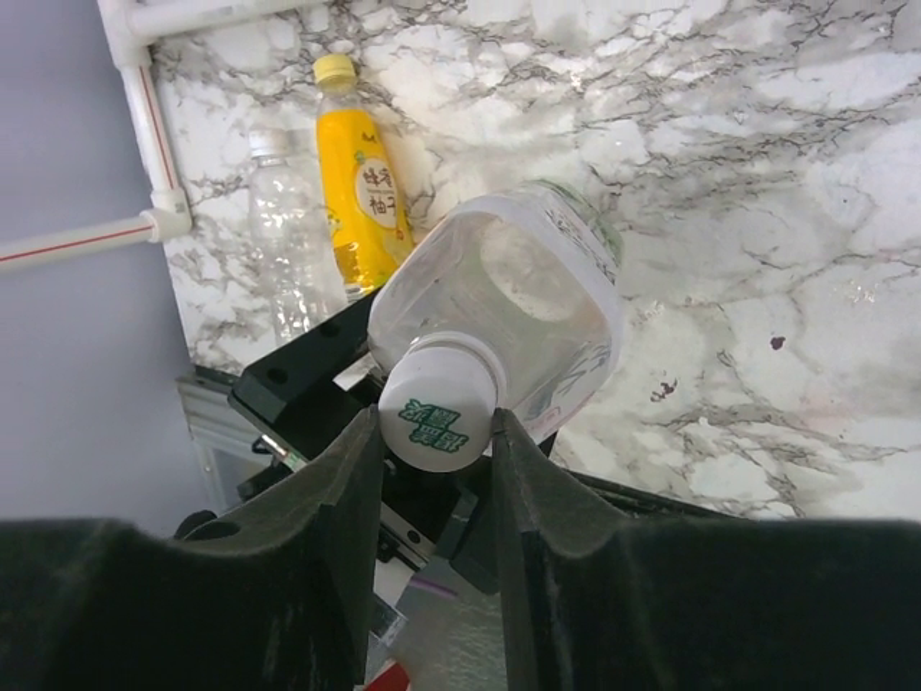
<question>State whether the yellow cap near (334, 65) appears left or right of the gripper. Format: JSON</question>
<answer>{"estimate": "left"}</answer>
<question>Find the left/right offset of the yellow bottle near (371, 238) relative to the tips of the gripper. (in centimeters) Roughly is fine. Format: JSON Positive means right.</question>
<answer>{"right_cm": -6}</answer>
<question>In this image, how far are the gripper's fingertips from the white cap near (442, 395) in centimeters? Roughly is fine. Format: JSON</question>
<answer>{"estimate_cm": 1}</answer>
